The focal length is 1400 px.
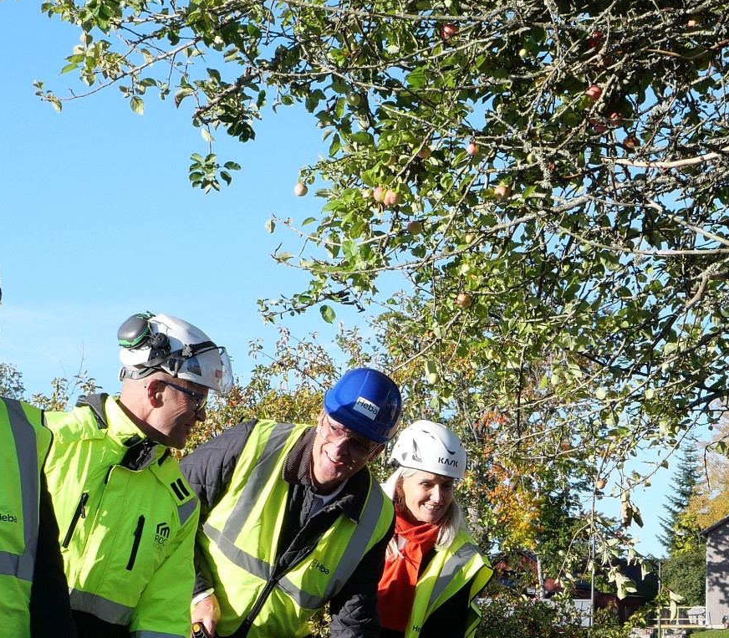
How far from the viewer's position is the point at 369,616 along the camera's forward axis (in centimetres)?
510

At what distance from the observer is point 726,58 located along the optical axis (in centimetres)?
688

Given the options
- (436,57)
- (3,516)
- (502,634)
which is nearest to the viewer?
(3,516)

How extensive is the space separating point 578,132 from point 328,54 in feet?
4.12

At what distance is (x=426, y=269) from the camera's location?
678cm

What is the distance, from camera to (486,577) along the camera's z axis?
543cm

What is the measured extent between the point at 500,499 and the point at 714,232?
143 inches

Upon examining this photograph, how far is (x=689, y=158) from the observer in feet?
21.1

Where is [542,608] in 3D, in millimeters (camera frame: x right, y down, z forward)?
(1308, 2121, 10045)

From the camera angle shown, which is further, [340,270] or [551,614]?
[551,614]

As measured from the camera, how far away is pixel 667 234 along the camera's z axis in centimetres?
688

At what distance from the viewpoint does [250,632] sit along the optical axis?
5011 millimetres

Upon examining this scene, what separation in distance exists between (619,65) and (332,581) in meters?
2.82

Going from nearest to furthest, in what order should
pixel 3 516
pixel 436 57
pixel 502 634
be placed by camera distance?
pixel 3 516
pixel 436 57
pixel 502 634

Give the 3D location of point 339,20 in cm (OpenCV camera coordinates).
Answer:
(-11, -133, 648)

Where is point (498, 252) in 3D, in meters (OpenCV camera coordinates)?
(0.64, -0.31, 6.68)

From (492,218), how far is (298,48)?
4.07 ft

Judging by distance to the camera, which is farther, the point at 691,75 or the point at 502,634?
the point at 502,634

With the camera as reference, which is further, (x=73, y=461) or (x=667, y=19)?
(x=667, y=19)

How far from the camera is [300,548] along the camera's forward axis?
192 inches

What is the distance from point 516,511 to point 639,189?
3.34m

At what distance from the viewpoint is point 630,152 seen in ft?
22.3

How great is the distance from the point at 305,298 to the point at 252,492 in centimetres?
220
